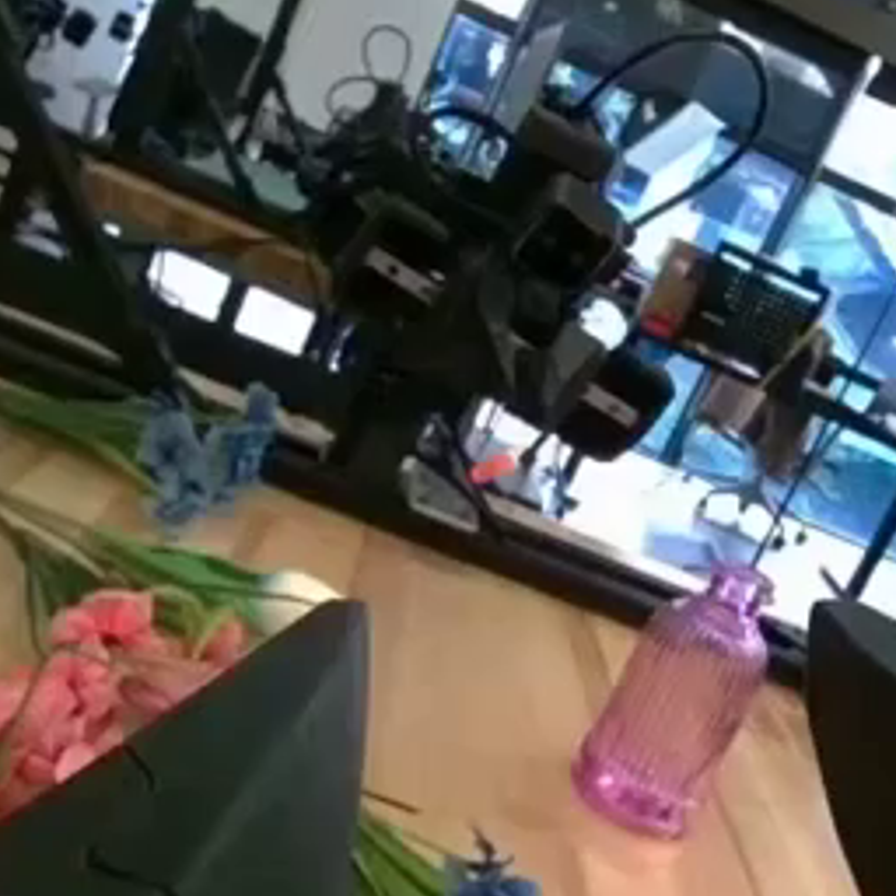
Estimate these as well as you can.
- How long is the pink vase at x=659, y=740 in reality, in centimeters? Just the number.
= 13.1
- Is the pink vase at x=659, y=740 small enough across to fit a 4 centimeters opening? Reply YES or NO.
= NO
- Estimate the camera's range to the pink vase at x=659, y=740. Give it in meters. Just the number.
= 0.521
